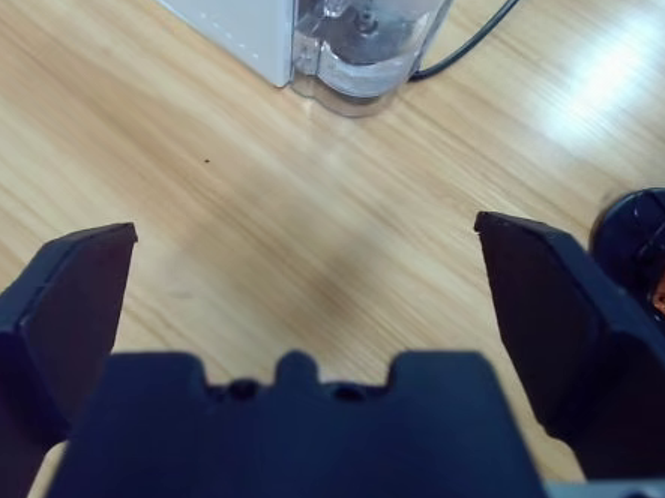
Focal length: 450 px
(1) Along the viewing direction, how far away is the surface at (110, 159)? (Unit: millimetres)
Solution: Roughly 285 mm.
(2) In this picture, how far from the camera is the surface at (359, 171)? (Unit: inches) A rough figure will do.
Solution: It's 12 in away.
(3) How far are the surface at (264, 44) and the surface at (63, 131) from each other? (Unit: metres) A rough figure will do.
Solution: 0.15 m
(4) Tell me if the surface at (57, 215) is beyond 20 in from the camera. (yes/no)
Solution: No
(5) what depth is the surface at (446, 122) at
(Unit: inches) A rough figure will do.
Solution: Depth: 13 in.
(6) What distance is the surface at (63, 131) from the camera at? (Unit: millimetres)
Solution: 287 mm.
